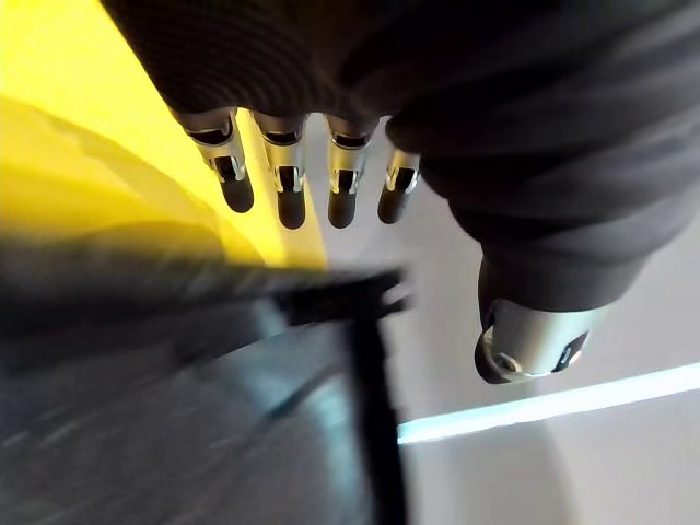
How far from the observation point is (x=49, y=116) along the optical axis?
0.376 ft

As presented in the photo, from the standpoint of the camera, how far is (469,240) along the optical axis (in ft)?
1.835

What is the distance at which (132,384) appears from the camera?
14.1cm

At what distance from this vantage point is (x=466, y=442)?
0.534 m

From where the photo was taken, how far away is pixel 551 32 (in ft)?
0.124

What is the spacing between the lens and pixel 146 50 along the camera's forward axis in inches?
2.37

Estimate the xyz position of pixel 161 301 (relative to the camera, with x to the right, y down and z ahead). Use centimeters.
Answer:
(-7.0, 1.0, 11.9)

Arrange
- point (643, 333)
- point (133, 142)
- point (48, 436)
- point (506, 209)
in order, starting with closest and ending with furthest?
1. point (506, 209)
2. point (48, 436)
3. point (133, 142)
4. point (643, 333)

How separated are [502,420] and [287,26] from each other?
59.8 centimetres

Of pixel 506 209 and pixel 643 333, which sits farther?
pixel 643 333

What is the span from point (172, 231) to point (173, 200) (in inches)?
0.46

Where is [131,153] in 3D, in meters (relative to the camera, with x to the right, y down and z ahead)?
(-0.093, -0.050, 0.137)

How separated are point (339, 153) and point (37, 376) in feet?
0.449

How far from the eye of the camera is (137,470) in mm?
129

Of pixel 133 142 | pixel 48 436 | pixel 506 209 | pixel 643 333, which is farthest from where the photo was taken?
pixel 643 333

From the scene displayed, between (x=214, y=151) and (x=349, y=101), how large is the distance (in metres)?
0.077

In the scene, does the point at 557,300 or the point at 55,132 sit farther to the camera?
the point at 55,132

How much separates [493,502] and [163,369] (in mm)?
588

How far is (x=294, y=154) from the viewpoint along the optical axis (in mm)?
138

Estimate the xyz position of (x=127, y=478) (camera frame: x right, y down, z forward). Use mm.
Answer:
(-87, 77, 125)

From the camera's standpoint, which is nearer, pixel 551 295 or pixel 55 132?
pixel 551 295

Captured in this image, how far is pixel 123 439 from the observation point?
0.424 ft

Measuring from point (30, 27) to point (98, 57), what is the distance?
0.021m
